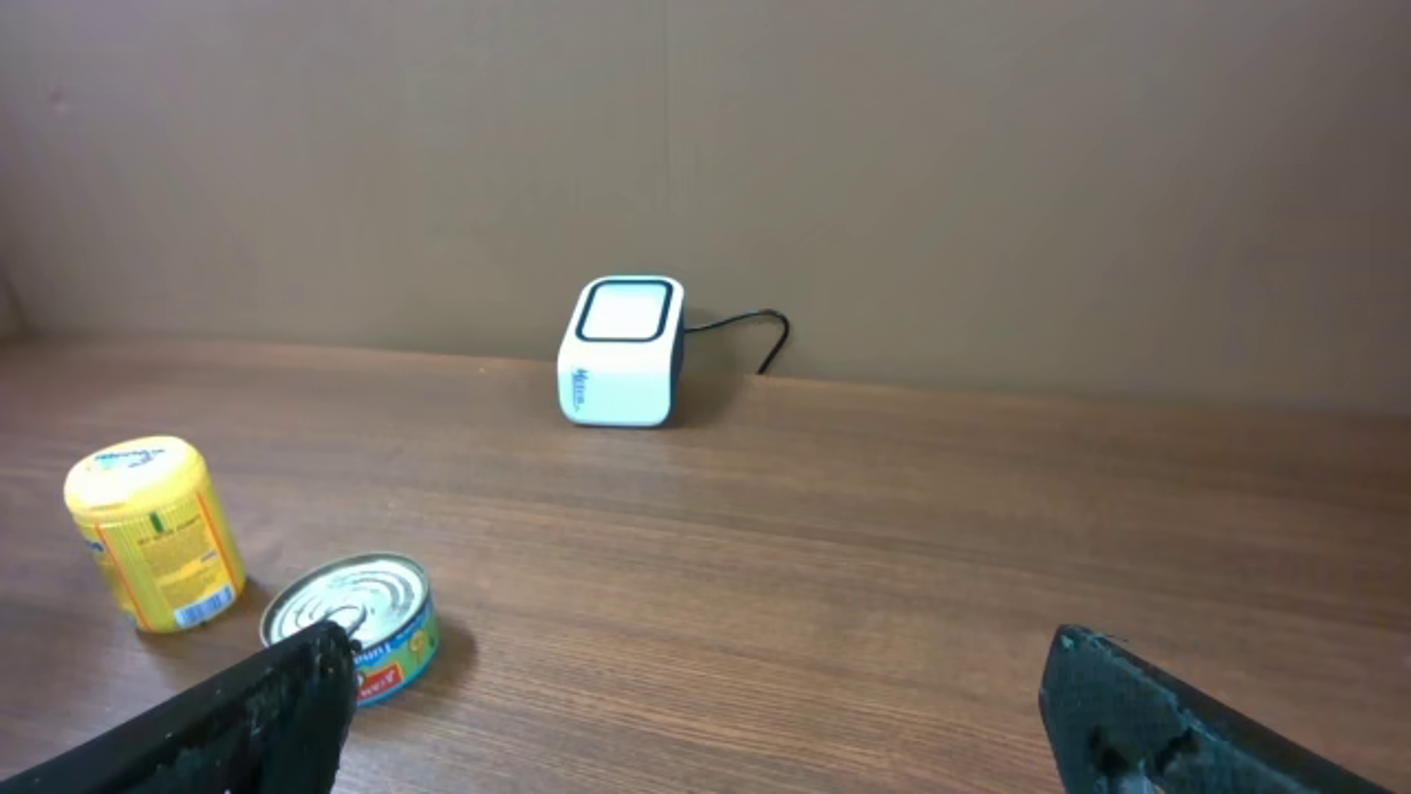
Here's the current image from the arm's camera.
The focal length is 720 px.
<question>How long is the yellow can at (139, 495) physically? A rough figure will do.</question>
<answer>10 centimetres</answer>
